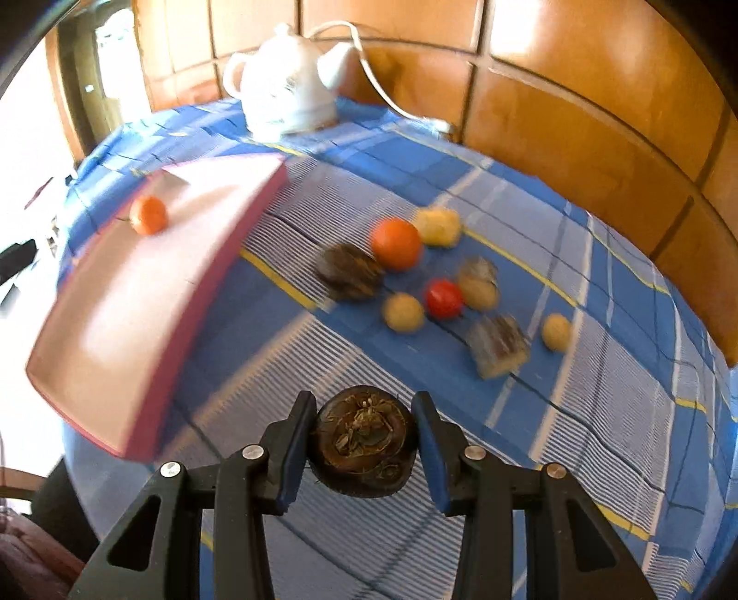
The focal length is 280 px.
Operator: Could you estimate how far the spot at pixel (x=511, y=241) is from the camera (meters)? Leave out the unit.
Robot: 0.245
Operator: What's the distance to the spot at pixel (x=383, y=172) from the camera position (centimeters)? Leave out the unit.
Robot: 29.2
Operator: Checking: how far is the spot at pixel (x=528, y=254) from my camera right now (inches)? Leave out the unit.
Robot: 9.4
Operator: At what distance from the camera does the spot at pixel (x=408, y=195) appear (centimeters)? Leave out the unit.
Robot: 27.1
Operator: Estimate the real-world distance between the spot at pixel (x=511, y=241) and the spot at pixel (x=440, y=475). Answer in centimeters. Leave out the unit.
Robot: 24.7
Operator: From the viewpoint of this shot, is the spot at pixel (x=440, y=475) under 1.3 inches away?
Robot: no
